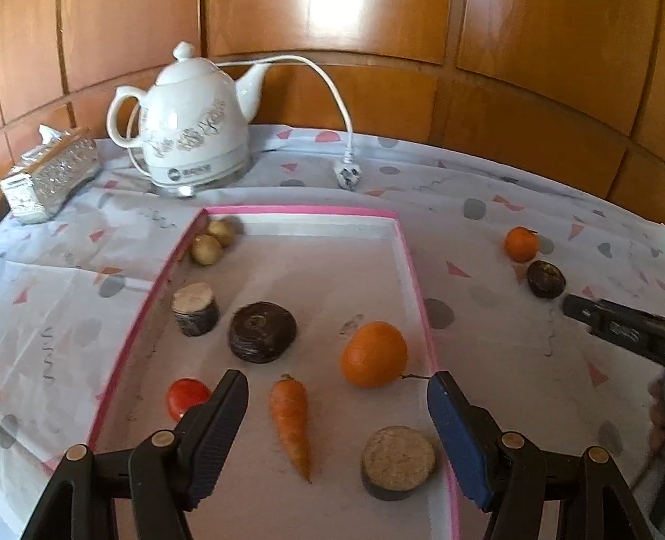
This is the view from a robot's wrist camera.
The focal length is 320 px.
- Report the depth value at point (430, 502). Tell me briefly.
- The camera is 12.8 cm from point (430, 502).
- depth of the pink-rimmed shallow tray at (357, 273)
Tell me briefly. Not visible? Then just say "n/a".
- It's about 26.1 cm away.
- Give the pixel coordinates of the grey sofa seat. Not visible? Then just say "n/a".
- n/a
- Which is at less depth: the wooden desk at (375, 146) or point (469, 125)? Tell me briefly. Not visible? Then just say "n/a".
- n/a
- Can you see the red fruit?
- yes
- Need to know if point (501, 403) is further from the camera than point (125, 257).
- no
